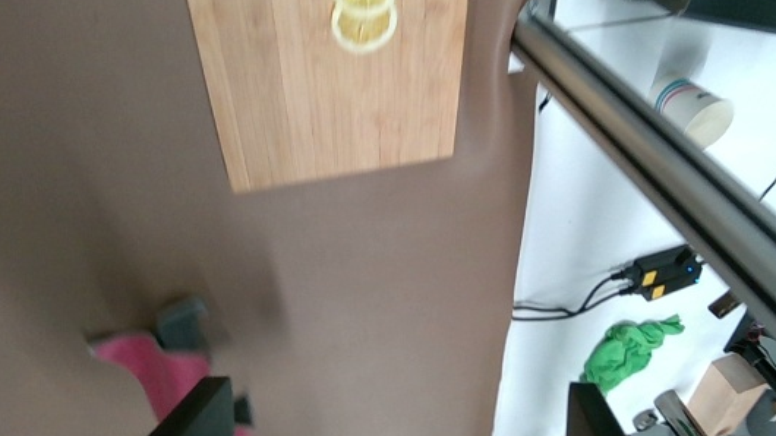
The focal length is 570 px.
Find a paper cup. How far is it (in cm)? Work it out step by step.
Position in the image: (691, 107)
Endpoints: (652, 89), (725, 129)
Apparent size = sqrt((725 - 652)^2 + (129 - 89)^2) = 83 px
Actual size ≈ 9.9 cm
Distance = focal length * actual size / apparent size = 570 * 9.9 / 83 = 68.0 cm
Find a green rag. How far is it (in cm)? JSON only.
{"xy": [630, 350], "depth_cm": 110.4}
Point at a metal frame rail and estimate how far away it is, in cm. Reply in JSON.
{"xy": [696, 193], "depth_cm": 37.7}
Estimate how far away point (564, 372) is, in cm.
111.0
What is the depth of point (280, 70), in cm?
50.7
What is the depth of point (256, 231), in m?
0.62
